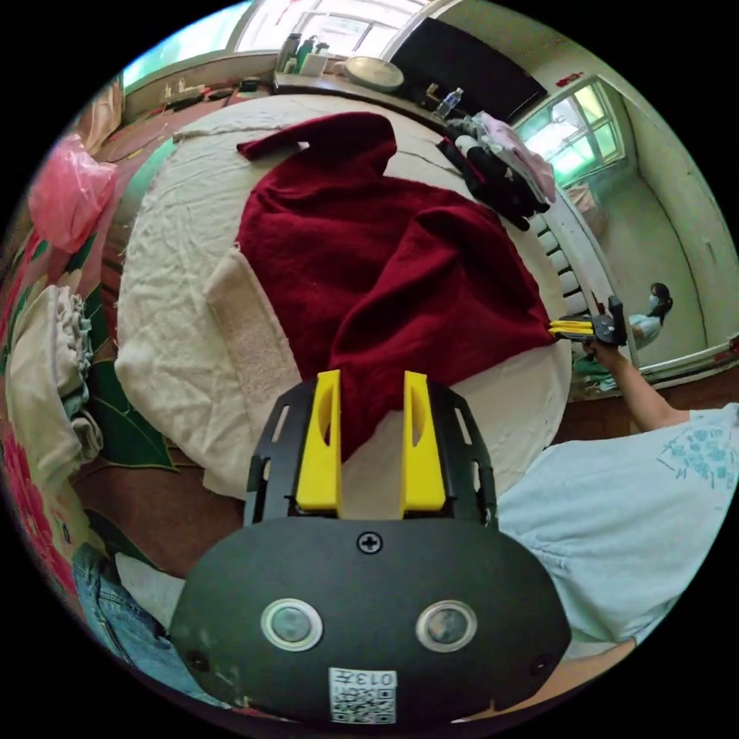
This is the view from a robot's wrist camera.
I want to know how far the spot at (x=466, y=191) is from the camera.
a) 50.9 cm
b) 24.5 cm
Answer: a) 50.9 cm
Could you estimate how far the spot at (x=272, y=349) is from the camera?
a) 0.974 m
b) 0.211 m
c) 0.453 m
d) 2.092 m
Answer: b) 0.211 m
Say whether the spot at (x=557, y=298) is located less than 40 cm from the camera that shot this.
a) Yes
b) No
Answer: b) No
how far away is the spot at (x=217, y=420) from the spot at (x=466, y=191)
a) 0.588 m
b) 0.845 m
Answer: b) 0.845 m
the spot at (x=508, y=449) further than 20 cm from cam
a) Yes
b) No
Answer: a) Yes
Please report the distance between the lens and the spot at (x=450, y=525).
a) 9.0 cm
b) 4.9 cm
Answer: b) 4.9 cm
